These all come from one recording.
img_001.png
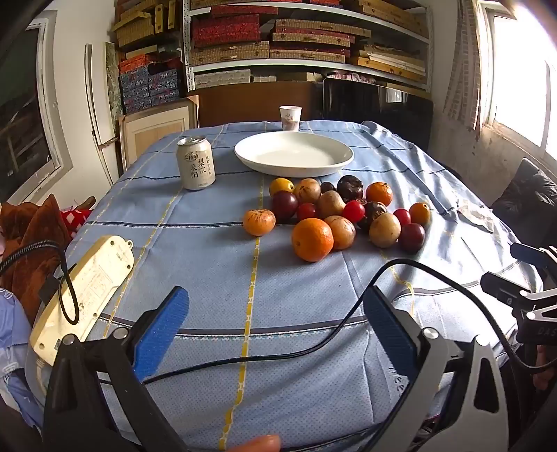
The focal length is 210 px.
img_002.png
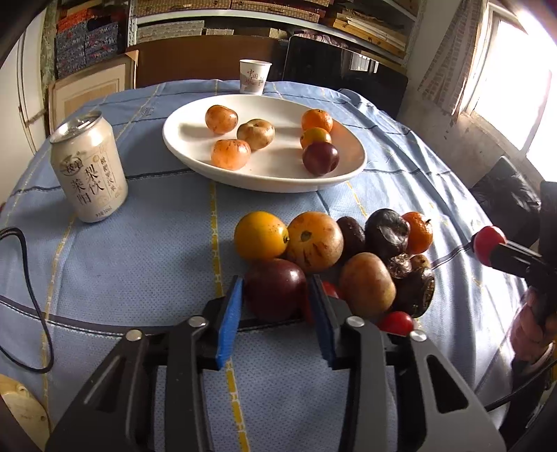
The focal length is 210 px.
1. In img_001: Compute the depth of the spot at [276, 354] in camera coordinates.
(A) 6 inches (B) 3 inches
A
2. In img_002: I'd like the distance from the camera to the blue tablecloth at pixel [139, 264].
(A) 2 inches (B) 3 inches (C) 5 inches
C
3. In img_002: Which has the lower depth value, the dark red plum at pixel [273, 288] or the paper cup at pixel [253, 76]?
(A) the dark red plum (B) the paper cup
A
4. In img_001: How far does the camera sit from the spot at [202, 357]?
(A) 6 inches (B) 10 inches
A
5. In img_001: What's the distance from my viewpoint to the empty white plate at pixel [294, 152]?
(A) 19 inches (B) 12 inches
A
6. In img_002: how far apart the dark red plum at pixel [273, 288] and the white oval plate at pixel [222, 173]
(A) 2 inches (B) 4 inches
B
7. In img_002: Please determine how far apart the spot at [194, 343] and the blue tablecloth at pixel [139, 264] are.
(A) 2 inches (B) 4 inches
B
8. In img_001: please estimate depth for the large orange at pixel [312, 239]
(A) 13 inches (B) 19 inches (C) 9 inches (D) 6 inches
C
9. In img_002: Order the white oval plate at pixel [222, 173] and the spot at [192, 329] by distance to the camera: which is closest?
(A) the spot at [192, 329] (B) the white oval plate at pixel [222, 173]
A
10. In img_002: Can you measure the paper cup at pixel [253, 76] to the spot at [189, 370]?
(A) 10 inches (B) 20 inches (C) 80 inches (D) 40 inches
B
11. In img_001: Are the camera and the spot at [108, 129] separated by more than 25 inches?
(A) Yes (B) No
A
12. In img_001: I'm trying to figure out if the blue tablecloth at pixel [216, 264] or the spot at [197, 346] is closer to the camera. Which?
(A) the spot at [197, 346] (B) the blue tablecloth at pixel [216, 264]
A
